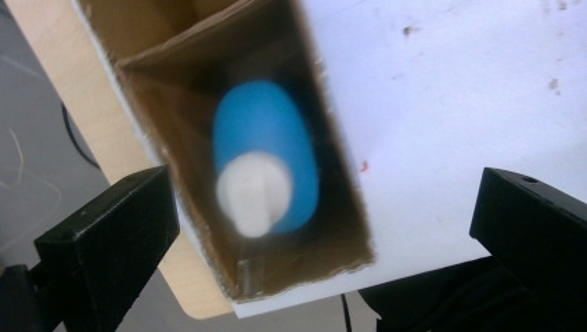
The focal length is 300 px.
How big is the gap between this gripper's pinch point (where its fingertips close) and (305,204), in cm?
4.7

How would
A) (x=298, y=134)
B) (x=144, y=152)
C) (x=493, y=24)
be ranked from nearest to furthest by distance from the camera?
(x=298, y=134) → (x=493, y=24) → (x=144, y=152)

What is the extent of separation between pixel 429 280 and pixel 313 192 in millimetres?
352

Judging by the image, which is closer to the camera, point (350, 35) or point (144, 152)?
point (350, 35)

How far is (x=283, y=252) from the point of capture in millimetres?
202

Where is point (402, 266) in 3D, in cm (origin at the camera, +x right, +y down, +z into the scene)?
(12.5, 11.5, 34.5)

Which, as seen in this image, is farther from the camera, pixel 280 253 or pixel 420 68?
pixel 420 68

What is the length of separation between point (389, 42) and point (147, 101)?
0.726 ft

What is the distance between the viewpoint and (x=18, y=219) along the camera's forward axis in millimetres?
1215

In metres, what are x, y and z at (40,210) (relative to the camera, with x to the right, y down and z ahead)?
(-1.014, 0.179, 1.194)

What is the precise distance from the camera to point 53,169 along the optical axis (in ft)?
3.73

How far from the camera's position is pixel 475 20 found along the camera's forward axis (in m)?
0.27

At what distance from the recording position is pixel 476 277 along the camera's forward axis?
1.262 ft

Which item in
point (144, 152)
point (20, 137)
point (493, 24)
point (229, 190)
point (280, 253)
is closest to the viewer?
point (229, 190)

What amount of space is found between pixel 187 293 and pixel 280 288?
298 millimetres

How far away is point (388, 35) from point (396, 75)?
3.8 cm

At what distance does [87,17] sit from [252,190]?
0.12 meters

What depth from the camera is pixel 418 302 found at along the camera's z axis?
1.465 feet

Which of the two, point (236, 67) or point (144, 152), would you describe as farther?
point (144, 152)

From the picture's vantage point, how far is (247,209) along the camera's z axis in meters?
0.13

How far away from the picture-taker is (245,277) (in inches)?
7.72

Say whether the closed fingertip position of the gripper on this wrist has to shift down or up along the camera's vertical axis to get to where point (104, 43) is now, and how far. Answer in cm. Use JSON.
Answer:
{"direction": "up", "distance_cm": 6.7}

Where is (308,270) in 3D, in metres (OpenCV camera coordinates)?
(0.009, 0.064, 0.185)

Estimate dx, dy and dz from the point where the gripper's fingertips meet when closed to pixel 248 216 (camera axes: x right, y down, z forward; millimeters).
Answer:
(-28, 14, 12)

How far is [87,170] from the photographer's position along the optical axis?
1.12 m

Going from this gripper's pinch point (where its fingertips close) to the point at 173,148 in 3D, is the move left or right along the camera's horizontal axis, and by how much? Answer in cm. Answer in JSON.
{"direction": "left", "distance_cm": 8.0}

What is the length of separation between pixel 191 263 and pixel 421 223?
297 millimetres
